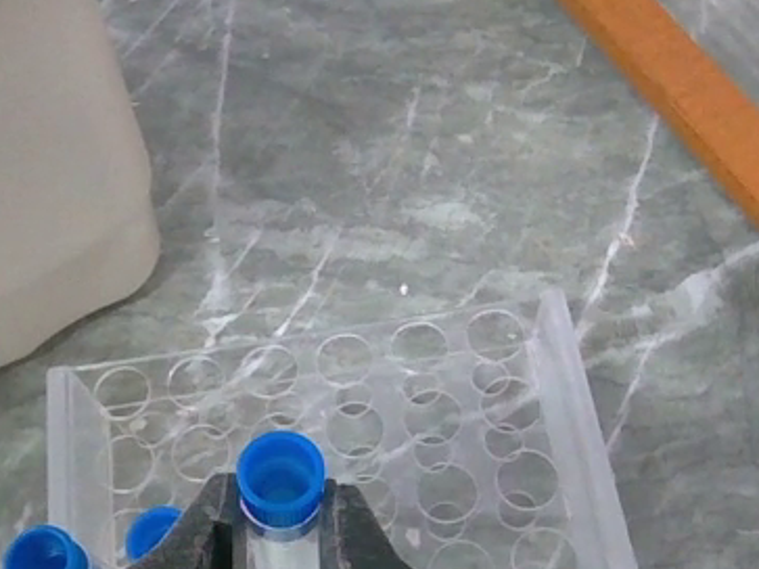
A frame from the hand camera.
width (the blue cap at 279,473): 1.3 cm
